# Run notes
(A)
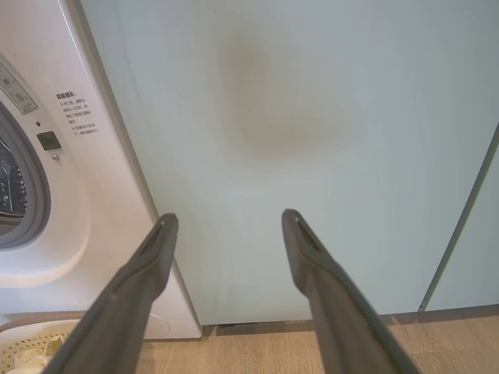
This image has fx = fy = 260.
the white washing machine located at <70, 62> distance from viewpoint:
233 millimeters
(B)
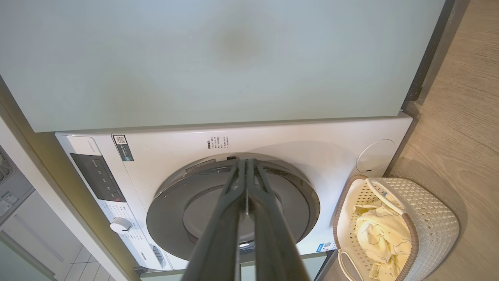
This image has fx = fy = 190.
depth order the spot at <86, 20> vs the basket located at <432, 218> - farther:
The basket located at <432, 218>
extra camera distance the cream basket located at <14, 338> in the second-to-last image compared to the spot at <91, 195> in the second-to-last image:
137 millimeters
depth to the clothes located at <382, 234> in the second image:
451 millimeters
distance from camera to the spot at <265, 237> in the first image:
371 millimeters
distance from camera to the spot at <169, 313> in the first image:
473 millimeters
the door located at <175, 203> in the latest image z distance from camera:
479 millimeters
